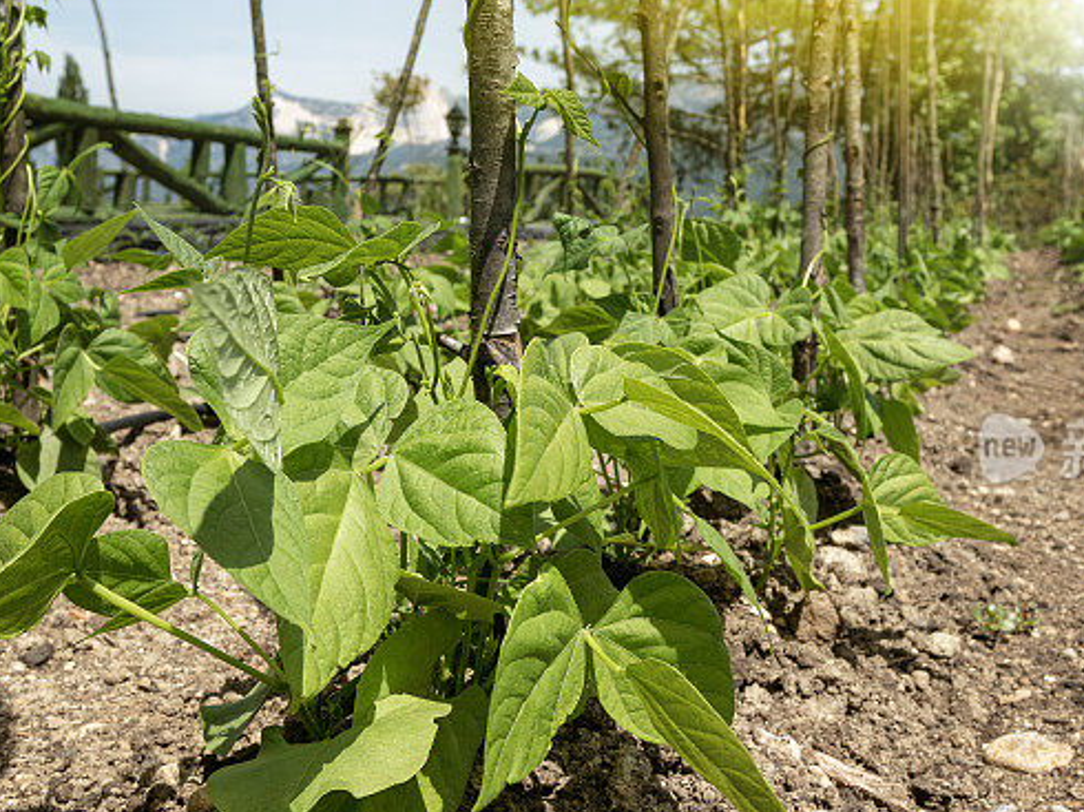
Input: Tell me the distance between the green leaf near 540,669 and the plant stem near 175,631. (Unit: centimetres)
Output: approx 13.4 cm
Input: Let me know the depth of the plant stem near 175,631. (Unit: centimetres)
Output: 40.9 cm from the camera.
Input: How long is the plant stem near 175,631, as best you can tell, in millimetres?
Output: It measures roughly 75 mm.
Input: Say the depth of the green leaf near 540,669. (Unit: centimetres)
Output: Close to 41.9 cm.
